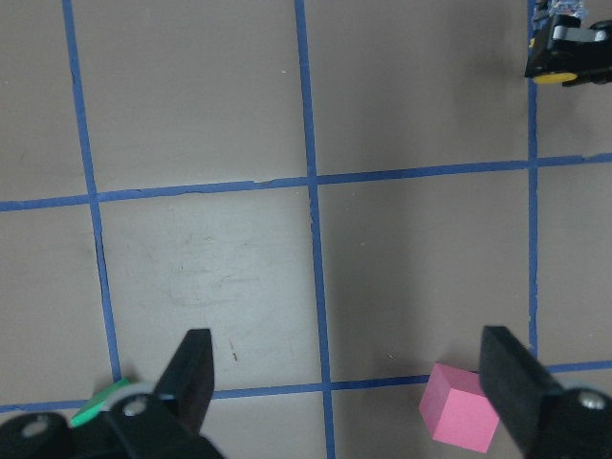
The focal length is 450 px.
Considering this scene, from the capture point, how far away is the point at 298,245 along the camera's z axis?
0.487 metres

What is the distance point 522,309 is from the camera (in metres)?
0.500

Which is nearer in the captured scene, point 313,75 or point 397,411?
point 313,75

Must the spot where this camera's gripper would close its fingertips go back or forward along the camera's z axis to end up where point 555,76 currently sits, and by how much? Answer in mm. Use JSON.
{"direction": "forward", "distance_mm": 210}

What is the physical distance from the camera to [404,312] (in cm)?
49.8

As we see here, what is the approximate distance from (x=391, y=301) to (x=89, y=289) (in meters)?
0.333

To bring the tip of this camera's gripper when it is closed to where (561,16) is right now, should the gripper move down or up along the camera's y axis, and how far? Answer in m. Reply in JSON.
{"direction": "up", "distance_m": 0.200}

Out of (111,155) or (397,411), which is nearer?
(111,155)

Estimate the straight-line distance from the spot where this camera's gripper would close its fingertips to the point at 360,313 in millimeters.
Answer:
346

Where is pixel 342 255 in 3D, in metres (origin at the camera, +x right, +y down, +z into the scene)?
(0.032, 0.030, 0.489)

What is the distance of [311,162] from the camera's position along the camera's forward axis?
18.68 inches

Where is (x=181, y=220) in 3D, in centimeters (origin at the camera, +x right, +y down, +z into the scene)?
(-14.3, -0.8, 48.1)

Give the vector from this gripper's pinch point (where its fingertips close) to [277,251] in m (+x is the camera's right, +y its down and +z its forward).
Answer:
(-0.051, -0.014, 0.328)

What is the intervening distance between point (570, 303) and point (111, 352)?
1.697ft

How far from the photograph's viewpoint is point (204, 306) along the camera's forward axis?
0.495 m

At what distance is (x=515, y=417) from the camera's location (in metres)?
0.118

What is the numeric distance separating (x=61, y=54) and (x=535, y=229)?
0.532m

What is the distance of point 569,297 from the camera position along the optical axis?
1.636 feet

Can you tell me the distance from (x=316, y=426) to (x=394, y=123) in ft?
1.154

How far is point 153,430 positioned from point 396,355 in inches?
17.55

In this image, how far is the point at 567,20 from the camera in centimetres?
34.0

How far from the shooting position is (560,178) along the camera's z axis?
48.0 cm

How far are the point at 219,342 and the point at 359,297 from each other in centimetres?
16.4

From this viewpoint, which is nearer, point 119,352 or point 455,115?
point 455,115

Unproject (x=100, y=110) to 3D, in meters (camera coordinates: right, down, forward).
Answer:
(-0.222, -0.122, 0.465)
